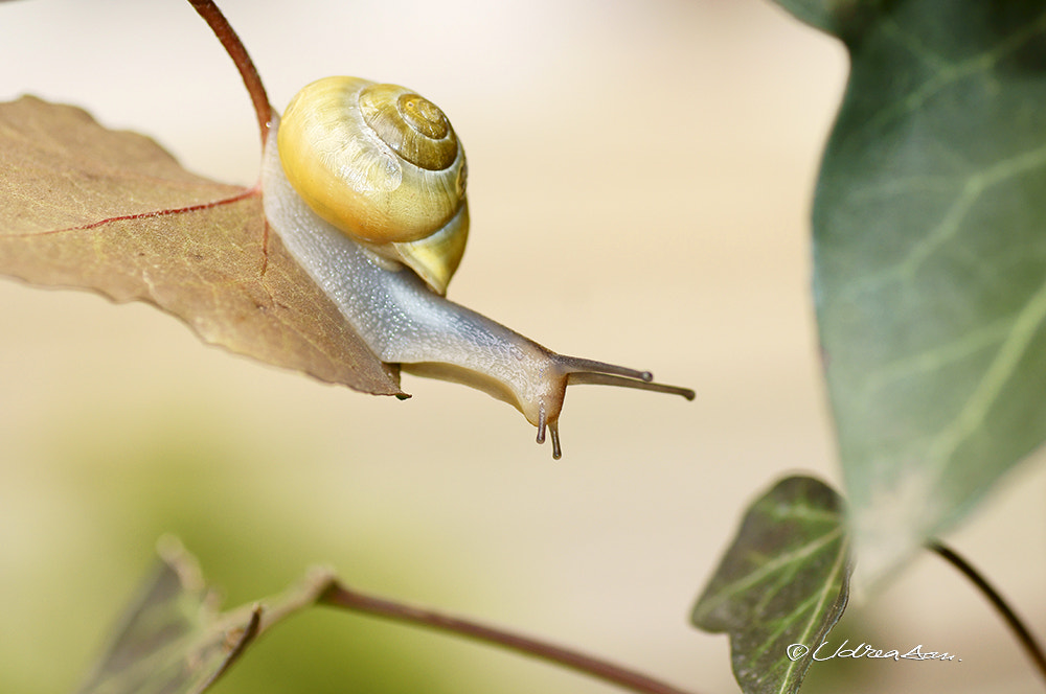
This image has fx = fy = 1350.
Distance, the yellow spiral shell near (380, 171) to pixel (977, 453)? Approx. 2.3 inches.
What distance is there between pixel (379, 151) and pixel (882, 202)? Approx. 1.9 inches.
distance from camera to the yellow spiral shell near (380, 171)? Approx. 4.6 inches.
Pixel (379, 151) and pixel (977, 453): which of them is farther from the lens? Pixel (379, 151).
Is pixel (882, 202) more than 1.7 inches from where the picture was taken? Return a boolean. True
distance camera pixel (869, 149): Approx. 3.3 inches.
